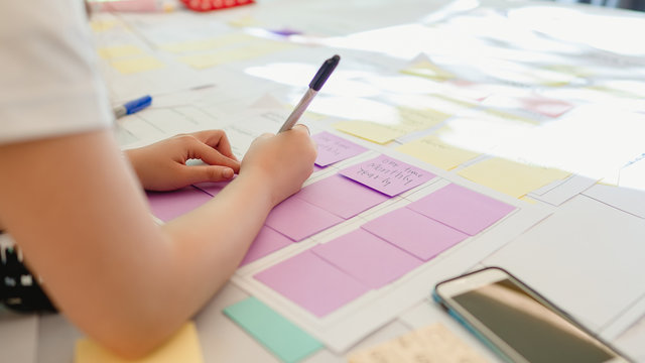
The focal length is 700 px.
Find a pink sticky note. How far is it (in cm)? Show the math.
Location: (311, 283)
Opposite edges: (257, 273), (363, 293)
Size in the image = √((363 - 257)² + (293 - 273)²) = 108 px
Actual size ≈ 8.7 cm
Depth = focal length · actual size / size in the image = 700 · 8.7 / 108 = 56.4 cm
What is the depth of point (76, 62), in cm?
44.9
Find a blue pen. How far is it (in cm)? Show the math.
Location: (132, 106)
Opposite edges: (114, 114), (151, 99)
Size in the image = √((151 - 114)² + (114 - 99)²) = 40 px
Actual size ≈ 5.2 cm
Depth = focal length · actual size / size in the image = 700 · 5.2 / 40 = 91.0 cm
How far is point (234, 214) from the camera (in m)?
0.585
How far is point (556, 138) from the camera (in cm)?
83.0
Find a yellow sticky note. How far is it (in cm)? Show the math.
Location: (511, 175)
Opposite edges: (458, 172), (569, 174)
Size in the image = √((569 - 458)² + (174 - 172)²) = 111 px
Actual size ≈ 11.8 cm
Depth = focal length · actual size / size in the image = 700 · 11.8 / 111 = 74.4 cm
